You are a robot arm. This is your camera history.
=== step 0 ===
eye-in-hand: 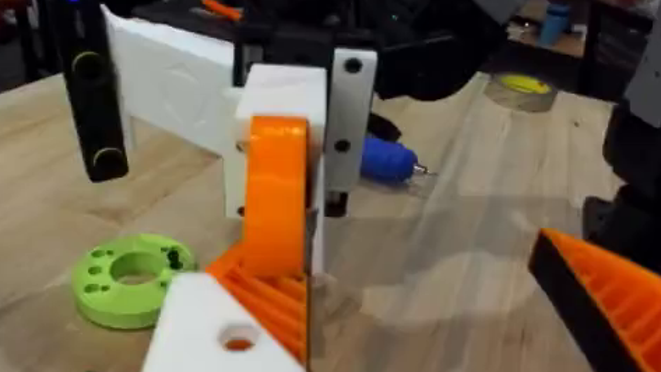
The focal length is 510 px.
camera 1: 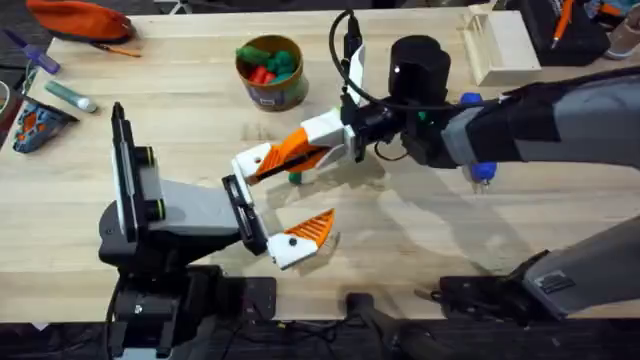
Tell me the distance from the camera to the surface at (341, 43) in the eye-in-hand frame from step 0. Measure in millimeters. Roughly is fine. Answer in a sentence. It's 227mm away.
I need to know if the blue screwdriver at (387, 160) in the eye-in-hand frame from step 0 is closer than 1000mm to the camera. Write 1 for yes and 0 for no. 1
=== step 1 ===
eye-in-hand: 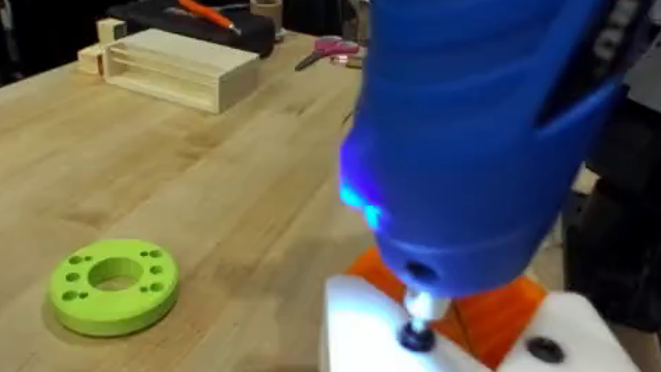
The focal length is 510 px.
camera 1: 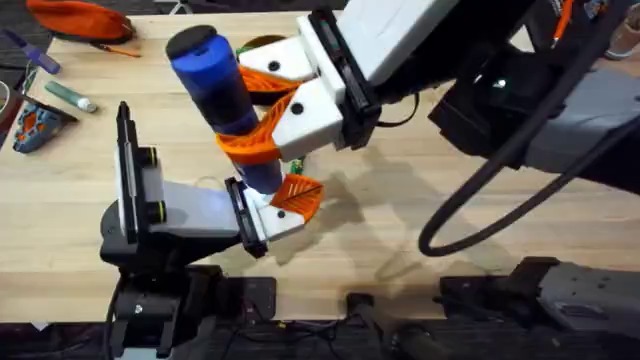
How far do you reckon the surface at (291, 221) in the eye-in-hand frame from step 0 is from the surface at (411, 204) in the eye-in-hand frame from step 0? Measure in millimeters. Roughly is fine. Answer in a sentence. The distance is about 406mm.
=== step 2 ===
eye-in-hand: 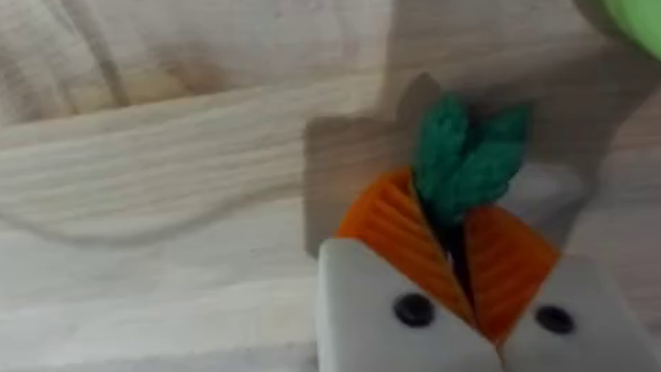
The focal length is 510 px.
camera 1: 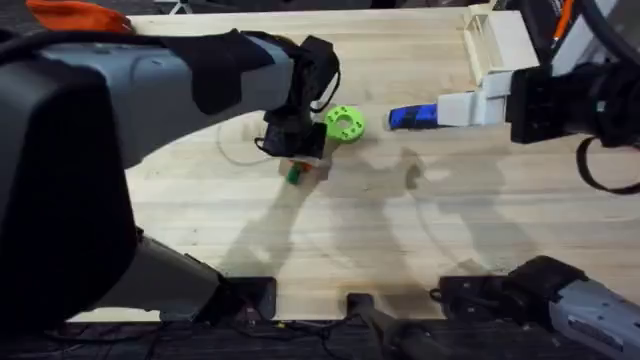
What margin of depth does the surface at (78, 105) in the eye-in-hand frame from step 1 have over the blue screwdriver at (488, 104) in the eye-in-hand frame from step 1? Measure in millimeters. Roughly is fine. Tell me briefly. Just about 526mm.
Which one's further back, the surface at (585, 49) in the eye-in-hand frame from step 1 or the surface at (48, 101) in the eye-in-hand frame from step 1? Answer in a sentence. I think the surface at (48, 101) in the eye-in-hand frame from step 1.
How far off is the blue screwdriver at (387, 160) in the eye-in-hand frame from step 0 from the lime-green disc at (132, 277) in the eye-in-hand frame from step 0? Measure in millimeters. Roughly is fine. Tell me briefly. Roughly 281mm.
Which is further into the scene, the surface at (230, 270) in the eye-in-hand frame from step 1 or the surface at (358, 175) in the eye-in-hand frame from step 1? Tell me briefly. the surface at (230, 270) in the eye-in-hand frame from step 1
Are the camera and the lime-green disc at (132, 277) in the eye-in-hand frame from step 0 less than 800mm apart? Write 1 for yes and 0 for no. 1
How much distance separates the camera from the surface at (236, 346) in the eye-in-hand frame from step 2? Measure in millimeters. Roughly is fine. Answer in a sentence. I'd say 225mm.
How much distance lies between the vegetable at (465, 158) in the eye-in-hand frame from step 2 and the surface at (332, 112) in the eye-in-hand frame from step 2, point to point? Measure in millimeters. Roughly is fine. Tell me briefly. Best guess: 49mm.
